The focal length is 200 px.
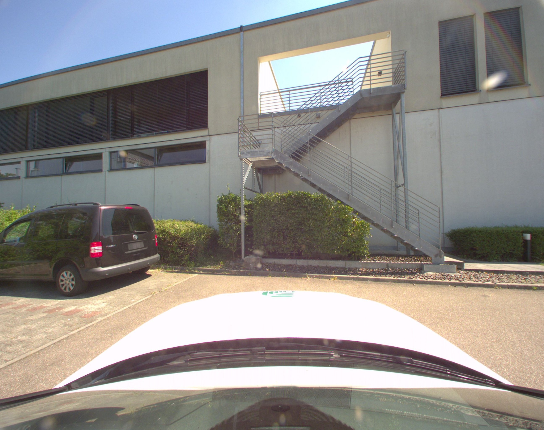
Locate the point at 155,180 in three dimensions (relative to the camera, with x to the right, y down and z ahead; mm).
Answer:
(-5535, -1535, 9384)

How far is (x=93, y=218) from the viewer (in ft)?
13.5

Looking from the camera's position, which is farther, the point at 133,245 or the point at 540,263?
the point at 540,263

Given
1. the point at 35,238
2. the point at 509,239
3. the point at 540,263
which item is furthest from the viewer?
the point at 509,239

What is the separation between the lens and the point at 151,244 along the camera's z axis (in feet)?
16.7

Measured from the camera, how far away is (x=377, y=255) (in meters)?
5.93

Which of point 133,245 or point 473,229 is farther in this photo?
point 473,229

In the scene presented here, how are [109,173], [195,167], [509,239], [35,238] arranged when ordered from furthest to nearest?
[109,173], [195,167], [509,239], [35,238]

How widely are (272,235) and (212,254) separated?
234 centimetres

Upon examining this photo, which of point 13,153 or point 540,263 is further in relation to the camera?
point 13,153

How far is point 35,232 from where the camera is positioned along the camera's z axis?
14.3 feet

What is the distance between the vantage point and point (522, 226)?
244 inches

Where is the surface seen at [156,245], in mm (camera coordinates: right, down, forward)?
(-3156, 838, 5374)

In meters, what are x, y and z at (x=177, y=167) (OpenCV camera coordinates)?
(-4.45, -2.07, 9.17)

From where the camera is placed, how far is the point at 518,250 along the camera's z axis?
17.8 ft

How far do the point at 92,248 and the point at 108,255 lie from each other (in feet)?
1.01

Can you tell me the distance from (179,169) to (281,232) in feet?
19.9

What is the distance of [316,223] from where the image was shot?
215 inches

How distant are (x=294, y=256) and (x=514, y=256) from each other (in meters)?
5.96

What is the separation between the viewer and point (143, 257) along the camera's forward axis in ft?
15.7

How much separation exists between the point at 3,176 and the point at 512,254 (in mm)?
24299

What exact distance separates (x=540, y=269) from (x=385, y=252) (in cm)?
312

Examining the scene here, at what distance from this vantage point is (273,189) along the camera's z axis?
26.8 ft
